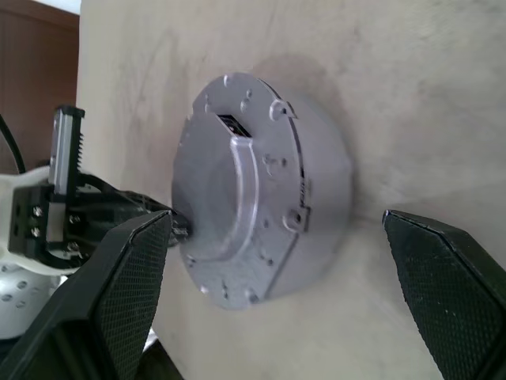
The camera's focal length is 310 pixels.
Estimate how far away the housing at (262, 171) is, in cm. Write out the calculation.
Real size: about 7.8 cm
Edges: (262, 80), (262, 301)
Apparent size = 301 - 80 = 221 px
Depth = focal length * real size / apparent size = 310 * 7.8 / 221 = 10.9 cm
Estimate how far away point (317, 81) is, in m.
0.130
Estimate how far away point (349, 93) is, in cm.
11.7
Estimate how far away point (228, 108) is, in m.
0.127
